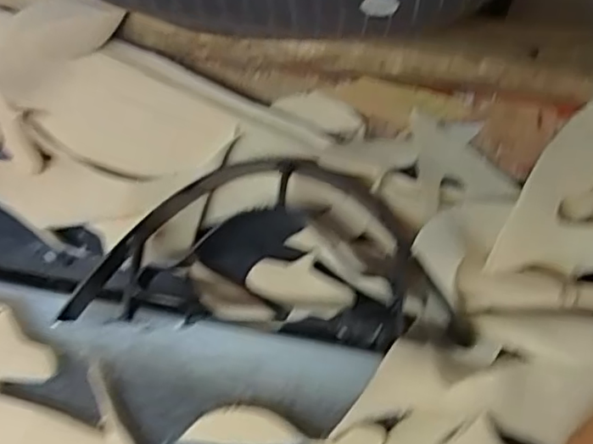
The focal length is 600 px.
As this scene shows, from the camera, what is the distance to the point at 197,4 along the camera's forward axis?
29.4 cm

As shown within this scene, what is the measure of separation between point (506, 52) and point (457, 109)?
2.12 inches

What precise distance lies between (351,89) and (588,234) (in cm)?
18.8

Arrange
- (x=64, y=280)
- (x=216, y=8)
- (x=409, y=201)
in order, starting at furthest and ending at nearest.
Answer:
(x=64, y=280)
(x=409, y=201)
(x=216, y=8)

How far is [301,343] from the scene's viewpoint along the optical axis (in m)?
0.427

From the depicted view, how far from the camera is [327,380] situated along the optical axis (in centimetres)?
40.7

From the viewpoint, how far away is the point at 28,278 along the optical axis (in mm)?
463

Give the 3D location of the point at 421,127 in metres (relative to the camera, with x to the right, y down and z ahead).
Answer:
(0.089, -0.067, 0.422)

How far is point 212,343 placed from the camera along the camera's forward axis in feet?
1.390

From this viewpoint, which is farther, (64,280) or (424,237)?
(64,280)

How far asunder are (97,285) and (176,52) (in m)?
0.177

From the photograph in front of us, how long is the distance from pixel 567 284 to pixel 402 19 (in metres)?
0.208

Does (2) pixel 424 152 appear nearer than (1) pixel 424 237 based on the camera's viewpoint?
No

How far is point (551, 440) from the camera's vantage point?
362mm

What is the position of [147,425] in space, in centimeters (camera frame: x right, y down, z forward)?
(-10.1, 13.9, 40.9)

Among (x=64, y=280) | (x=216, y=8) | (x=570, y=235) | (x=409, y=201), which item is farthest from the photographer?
(x=64, y=280)

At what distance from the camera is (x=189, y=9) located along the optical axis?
0.977ft

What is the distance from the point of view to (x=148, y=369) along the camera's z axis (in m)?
0.414

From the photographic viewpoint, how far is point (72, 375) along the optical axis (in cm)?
41.3

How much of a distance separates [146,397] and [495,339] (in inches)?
9.32

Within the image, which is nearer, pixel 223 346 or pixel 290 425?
pixel 290 425

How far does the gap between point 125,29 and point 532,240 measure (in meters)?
0.312

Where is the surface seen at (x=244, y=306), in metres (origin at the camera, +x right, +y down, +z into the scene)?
(-0.037, 0.060, 0.428)
